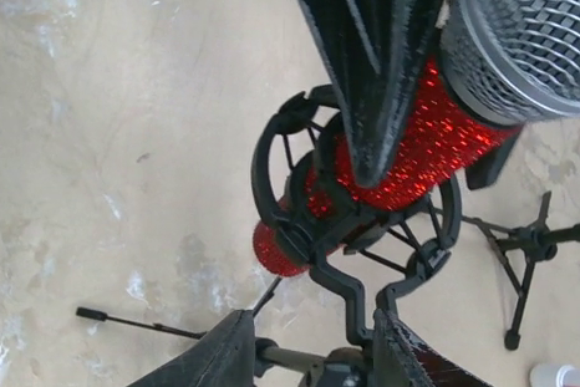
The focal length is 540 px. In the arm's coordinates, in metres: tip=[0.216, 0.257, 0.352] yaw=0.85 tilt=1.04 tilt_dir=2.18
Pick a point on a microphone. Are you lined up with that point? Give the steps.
Microphone: at (554, 26)
Spot straight below the gripper: (161, 322)
Offset right in the image ≈ 0.037 m
Offset up in the image ≈ 0.067 m
Image right, in the arm's axes = (cos(yaw), sin(yaw)) = (cos(0.85), sin(0.85)) = (0.660, 0.751)
Image up, in the arm's axes = (-sin(yaw), cos(yaw)) = (-0.751, 0.660)
Move = offset right × image right + offset up × image up = 0.037 × (0.660, 0.751) + 0.067 × (-0.751, 0.660) = (-0.026, 0.072) m
Goal = tip + move = (0.216, 0.257) + (-0.026, 0.072) = (0.190, 0.329) m
Distance to move = √((-0.026)² + 0.072²) = 0.077 m
Lined up (within 0.02 m)? 0.077 ≥ 0.02, so no
